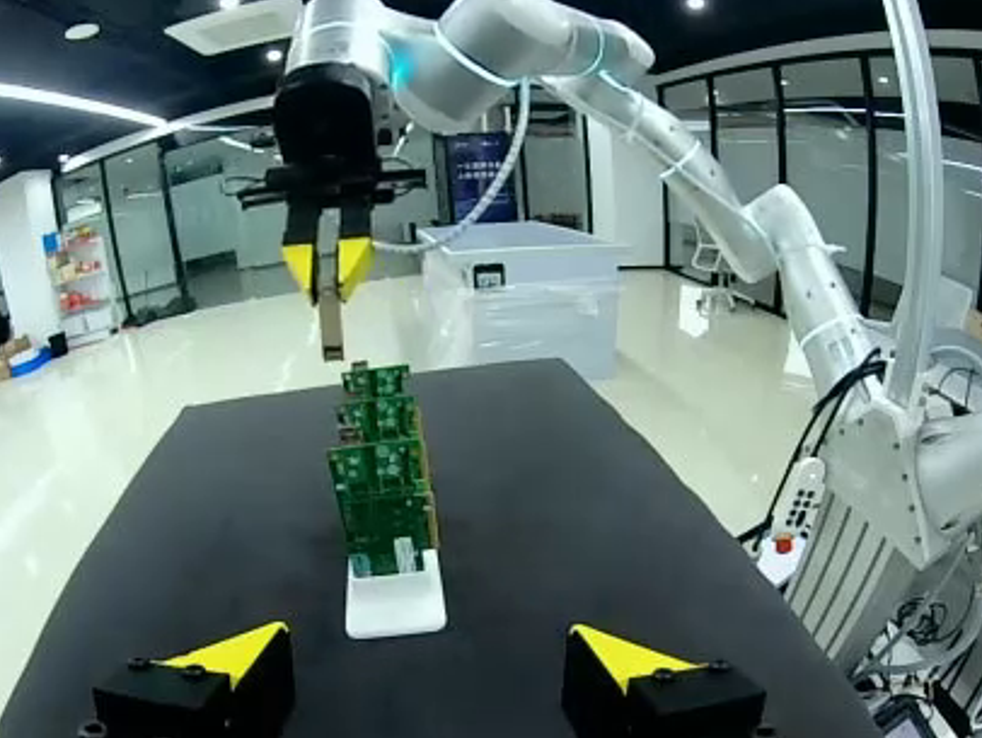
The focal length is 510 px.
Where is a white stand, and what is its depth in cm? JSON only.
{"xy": [402, 603], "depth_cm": 40.0}
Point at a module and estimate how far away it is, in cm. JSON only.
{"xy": [380, 477], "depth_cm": 35.1}
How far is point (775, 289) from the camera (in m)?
4.256
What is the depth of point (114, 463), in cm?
239.5
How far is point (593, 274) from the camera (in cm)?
252.8
